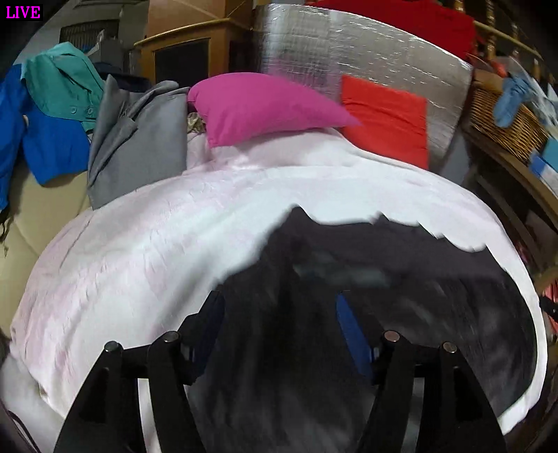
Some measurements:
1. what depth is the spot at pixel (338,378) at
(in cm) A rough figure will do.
Approximately 14 centimeters.
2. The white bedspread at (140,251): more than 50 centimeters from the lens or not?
no
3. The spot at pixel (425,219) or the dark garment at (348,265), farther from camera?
The spot at pixel (425,219), I'd say.
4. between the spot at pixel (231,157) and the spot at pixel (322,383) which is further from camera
Looks like the spot at pixel (231,157).
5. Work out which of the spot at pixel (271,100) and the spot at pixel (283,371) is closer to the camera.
The spot at pixel (283,371) sits closer.
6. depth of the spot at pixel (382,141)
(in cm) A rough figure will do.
I'd say 67 centimeters.
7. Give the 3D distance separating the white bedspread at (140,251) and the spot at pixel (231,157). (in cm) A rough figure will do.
Somewhere around 34 centimeters.
